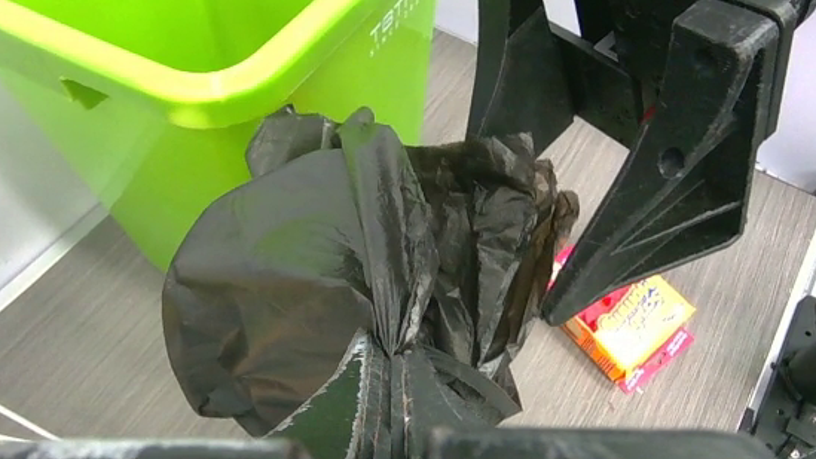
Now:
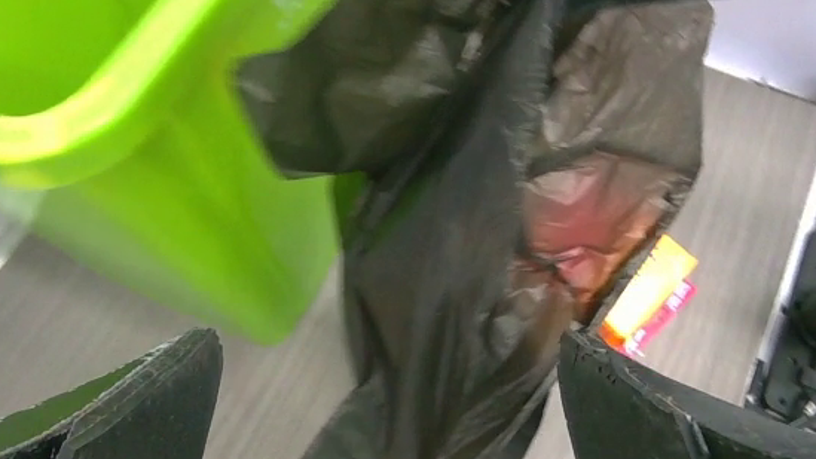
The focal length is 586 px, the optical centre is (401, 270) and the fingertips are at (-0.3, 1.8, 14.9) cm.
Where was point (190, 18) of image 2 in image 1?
[323, 24]
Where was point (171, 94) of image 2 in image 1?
[298, 76]
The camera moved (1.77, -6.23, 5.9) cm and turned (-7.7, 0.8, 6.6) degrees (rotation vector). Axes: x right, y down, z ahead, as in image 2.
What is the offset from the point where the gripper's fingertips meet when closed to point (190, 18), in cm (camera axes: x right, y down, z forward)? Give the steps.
Same point in image 1: (323, 24)
Lens distortion: small
With the camera's turn undone = (323, 24) rotated by (7.7, -0.8, -6.6) degrees = (275, -63)
Disparity in x = 275 − 190 = 85 px
Pixels from centre = 275 − 401 = -126 px
Depth = (focal length × move right − pixels from centre × move ahead) / disparity = (586 × 1.77 − (-126) × 5.9) / 85 = (1037.22 − (-743.4)) / 85 = 1780.62 / 85 = 20.9 cm
Right of the camera = (x − centre x) × depth / focal length = (190 − 401) × 20.9 / 586 = -7.5 cm
Down from the camera = (y − centre y) × depth / focal length = (18 − 270) × 20.9 / 586 = -9.0 cm
From the fingertips = (right, down, depth) − fingertips = (-7.5, -9.0, 20.9) − (-0.3, 1.8, 14.9) = (-7.2, -10.8, 6.0) cm
Between the fingers? no
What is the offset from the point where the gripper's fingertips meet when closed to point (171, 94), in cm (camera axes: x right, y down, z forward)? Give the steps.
Same point in image 1: (298, 76)
Lens distortion: small
With the camera's turn undone = (298, 76) rotated by (7.7, -0.8, -6.6) degrees = (256, -2)
Disparity in y = -2 − 94 = -96 px
Pixels from centre = -2 − 270 = -272 px
Depth = (focal length × move down − pixels from centre × move ahead) / disparity = (586 × (-6.23) − (-272) × 5.9) / (-96) = (-3650.78 − (-1604.8)) / (-96) = -2045.98 / (-96) = 21.3 cm
Right of the camera = (x − centre x) × depth / focal length = (171 − 401) × 21.3 / 586 = -8.4 cm
Down from the camera = (y − centre y) × depth / focal length = (94 − 270) × 21.3 / 586 = -6.4 cm
From the fingertips = (right, down, depth) − fingertips = (-8.4, -6.4, 21.3) − (-0.3, 1.8, 14.9) = (-8.1, -8.2, 6.4) cm
Between the fingers? no
